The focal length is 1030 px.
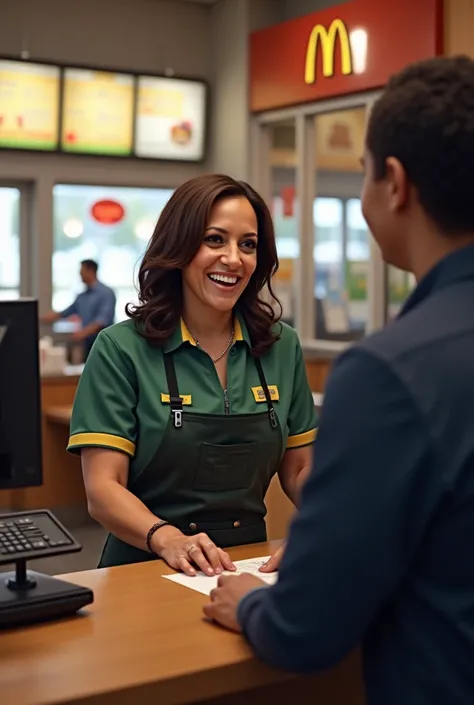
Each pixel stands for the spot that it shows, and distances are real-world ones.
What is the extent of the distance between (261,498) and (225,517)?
0.12 metres

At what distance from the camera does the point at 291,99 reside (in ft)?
25.2

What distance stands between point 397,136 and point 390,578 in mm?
515

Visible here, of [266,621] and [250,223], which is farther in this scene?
[250,223]

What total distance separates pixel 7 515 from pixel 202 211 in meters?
0.85

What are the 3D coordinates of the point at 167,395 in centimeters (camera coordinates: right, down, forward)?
(-15, 9, 227)

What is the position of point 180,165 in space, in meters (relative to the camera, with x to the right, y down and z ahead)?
(-0.47, -1.57, 8.68)

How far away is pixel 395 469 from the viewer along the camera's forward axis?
115cm

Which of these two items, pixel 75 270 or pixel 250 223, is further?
pixel 75 270

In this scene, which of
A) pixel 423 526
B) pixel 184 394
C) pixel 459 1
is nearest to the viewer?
pixel 423 526

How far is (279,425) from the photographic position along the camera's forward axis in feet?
7.79

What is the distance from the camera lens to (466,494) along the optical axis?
1.15 m

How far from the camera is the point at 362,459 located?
117 cm

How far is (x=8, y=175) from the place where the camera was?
26.1 ft

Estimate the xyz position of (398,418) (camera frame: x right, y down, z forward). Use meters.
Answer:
(0.18, 0.07, 1.15)

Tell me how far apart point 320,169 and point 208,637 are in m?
6.41

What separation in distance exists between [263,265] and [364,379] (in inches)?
55.0

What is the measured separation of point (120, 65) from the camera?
328 inches

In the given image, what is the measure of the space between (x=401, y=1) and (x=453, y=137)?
5783 mm

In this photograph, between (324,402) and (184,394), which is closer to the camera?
(324,402)

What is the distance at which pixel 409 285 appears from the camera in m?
6.75

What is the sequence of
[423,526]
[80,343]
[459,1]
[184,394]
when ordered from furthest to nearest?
[80,343], [459,1], [184,394], [423,526]

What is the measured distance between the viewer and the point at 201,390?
2.32 metres
